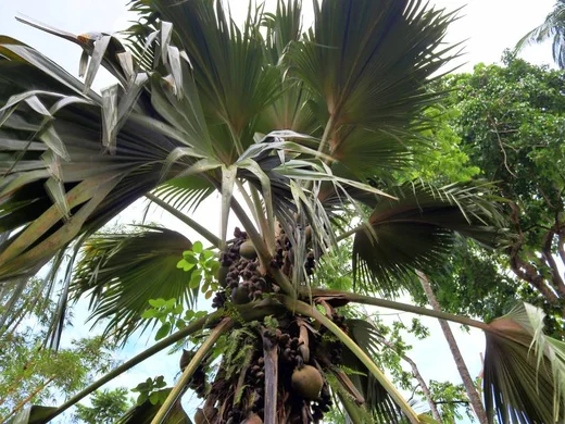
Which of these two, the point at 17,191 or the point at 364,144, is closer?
the point at 17,191

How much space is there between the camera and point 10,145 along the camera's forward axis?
1.31 meters

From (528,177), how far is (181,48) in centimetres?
503

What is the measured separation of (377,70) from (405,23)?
0.76 ft

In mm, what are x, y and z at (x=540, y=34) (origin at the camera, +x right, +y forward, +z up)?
(4657, 9599, 3207)

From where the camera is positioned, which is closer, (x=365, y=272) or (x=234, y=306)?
(x=234, y=306)

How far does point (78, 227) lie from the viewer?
54.2 inches

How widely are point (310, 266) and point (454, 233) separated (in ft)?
3.28

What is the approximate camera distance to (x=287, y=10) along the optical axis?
3013mm

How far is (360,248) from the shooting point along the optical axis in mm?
3051

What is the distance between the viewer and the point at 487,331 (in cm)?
241

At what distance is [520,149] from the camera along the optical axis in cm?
594

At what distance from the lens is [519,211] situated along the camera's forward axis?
5.78 m

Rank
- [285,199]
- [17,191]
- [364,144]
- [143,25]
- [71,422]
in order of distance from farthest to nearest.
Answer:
[71,422]
[364,144]
[143,25]
[285,199]
[17,191]

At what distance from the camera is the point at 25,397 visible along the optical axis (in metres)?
4.12

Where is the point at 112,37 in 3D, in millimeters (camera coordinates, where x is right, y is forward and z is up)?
(-492, 1512, 504)

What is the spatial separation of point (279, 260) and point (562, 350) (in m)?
1.17

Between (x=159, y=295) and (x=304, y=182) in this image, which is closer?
(x=304, y=182)

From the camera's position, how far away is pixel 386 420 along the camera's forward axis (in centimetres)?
281

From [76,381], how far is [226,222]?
3.78 meters

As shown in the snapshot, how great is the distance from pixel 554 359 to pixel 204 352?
1284 mm

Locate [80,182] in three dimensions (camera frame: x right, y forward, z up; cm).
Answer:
(-57, 147, 8)

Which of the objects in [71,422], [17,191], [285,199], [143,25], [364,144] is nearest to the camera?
[17,191]
